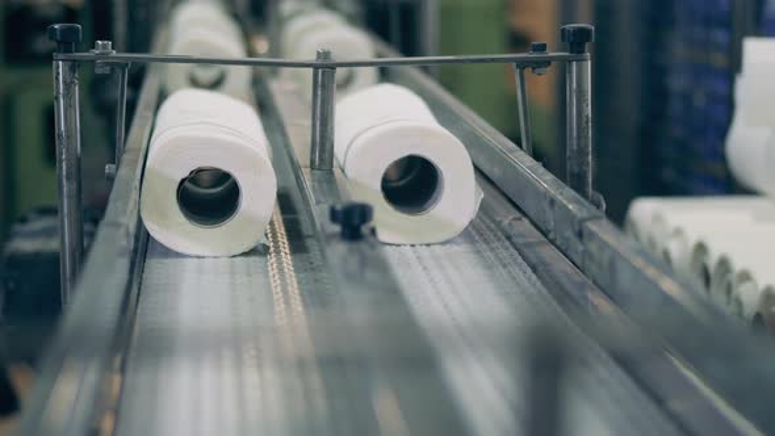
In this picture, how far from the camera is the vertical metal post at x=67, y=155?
1.23 m.
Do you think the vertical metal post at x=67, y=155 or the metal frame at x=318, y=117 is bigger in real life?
The metal frame.
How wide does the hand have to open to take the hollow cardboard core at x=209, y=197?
0.05 m.
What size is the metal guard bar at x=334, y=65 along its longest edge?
0.42 m.
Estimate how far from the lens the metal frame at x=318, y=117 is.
1.27 m.
